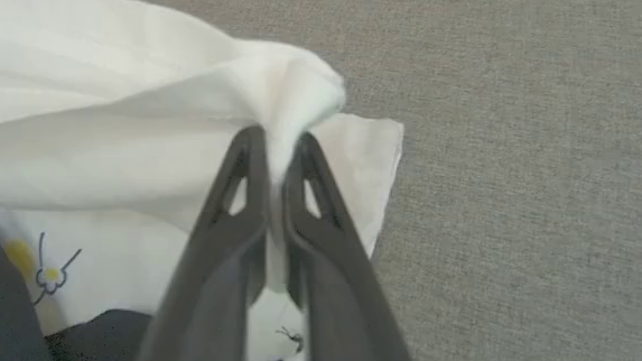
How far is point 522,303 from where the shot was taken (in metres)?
0.204

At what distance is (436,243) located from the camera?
0.214m

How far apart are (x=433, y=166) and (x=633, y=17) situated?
0.112 m

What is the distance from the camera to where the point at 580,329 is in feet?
0.654

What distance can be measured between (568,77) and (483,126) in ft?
0.137

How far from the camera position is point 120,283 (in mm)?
219

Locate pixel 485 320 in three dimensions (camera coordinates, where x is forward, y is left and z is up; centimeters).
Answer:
(20.3, -5.5, -4.6)

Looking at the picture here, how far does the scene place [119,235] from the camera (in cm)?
22.3

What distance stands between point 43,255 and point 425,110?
6.74 inches

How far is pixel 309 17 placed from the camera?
26.0 centimetres

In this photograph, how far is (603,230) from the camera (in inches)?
8.26

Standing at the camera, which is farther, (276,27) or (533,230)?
(276,27)

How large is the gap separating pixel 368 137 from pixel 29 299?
0.146 meters

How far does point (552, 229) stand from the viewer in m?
0.212

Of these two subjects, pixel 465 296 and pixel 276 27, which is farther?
pixel 276 27

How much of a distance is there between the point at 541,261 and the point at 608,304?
0.023m

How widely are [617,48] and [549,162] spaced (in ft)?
0.204

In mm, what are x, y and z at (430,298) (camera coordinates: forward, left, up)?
(207, -38, -40)

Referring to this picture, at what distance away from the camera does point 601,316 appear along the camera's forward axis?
200 mm

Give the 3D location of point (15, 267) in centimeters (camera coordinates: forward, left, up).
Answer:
(21.4, 12.2, -3.5)
